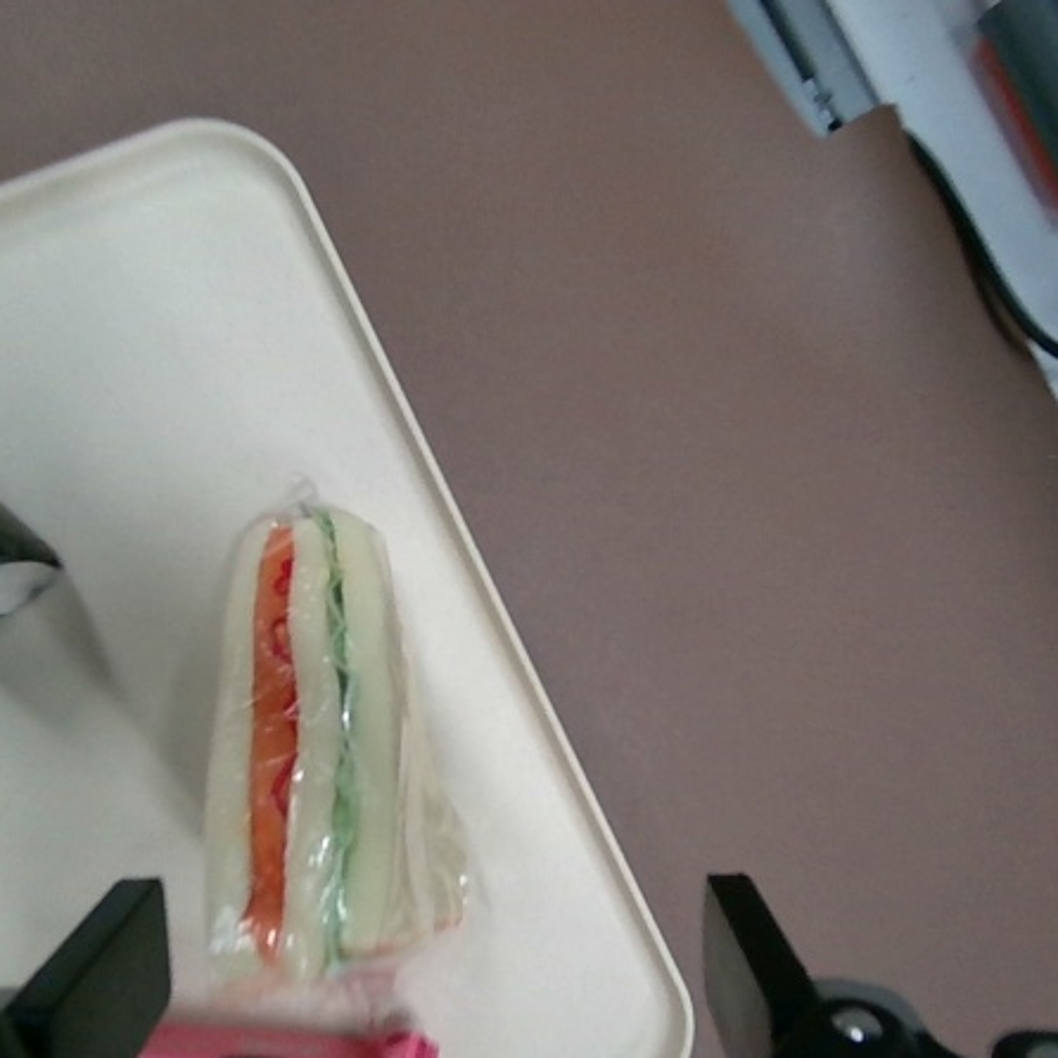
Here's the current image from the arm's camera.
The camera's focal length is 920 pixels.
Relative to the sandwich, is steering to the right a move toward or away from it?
away from
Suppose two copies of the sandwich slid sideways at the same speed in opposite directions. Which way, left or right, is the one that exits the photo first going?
left
